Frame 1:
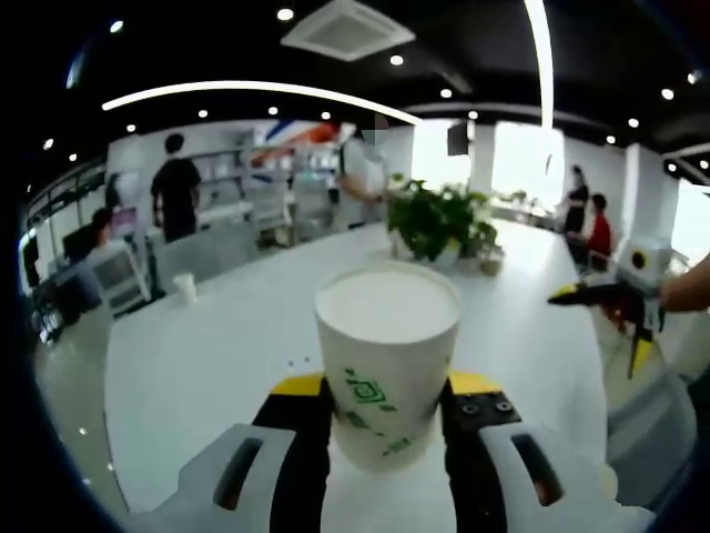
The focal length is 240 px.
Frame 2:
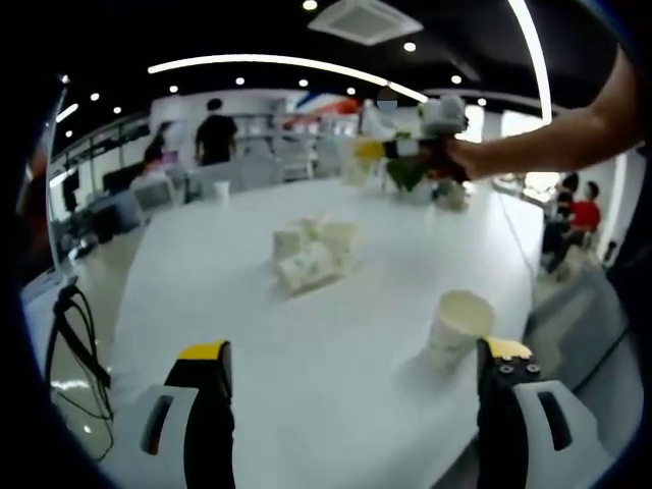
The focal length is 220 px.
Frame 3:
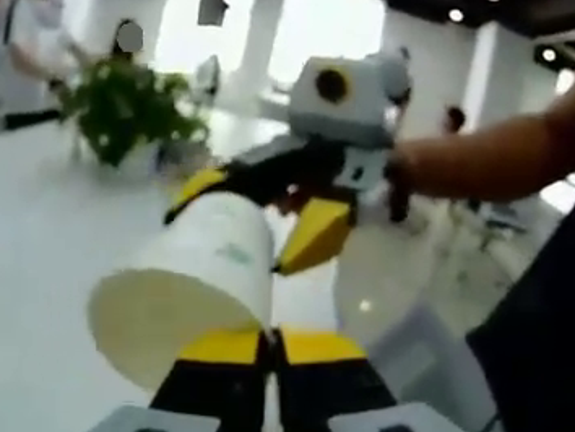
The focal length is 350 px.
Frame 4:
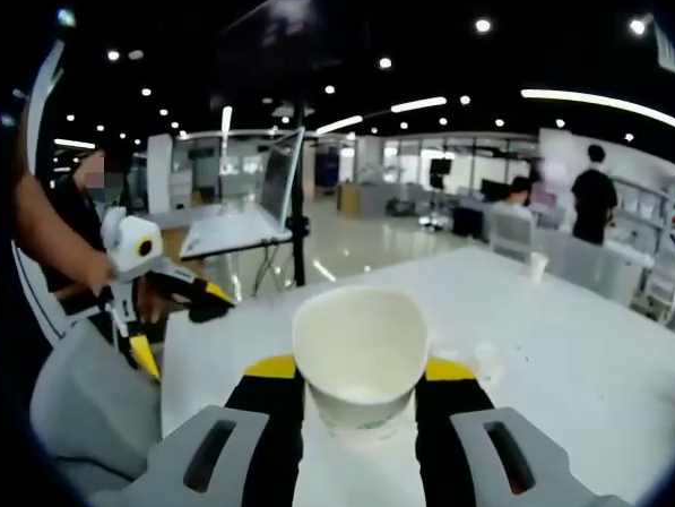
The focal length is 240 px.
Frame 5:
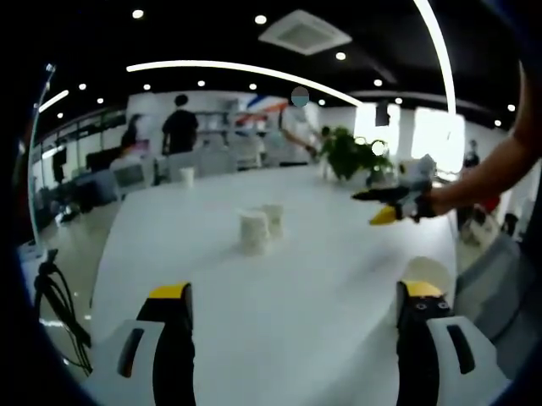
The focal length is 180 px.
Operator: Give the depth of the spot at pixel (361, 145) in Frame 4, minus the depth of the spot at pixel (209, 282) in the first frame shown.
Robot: 475.8 centimetres
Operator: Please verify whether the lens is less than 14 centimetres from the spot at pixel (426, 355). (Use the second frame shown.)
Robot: No
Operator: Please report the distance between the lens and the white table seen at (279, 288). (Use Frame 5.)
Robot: 28.4 centimetres
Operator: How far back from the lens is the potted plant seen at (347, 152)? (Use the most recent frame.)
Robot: 79.0 centimetres
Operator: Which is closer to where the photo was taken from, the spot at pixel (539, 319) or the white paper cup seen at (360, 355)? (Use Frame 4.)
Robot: The white paper cup seen at (360, 355)
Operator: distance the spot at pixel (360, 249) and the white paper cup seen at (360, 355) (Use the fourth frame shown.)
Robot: 347.3 centimetres
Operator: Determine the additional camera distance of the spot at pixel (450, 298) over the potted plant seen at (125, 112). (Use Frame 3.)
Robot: 151.6 centimetres
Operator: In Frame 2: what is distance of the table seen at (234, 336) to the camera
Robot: 25.4 centimetres
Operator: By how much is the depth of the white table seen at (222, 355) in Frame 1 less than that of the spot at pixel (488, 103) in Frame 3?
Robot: 377.9 centimetres
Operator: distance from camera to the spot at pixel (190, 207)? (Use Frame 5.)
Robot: 57.3 centimetres
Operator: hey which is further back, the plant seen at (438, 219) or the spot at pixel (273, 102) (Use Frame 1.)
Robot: The spot at pixel (273, 102)
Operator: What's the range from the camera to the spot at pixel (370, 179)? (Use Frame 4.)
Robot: 558.1 centimetres
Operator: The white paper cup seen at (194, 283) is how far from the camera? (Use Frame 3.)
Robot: 9.8 centimetres
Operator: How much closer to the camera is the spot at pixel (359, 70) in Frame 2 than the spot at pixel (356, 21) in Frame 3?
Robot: 119.8 centimetres
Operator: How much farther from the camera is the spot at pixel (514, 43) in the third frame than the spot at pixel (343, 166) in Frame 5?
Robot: 295.5 centimetres
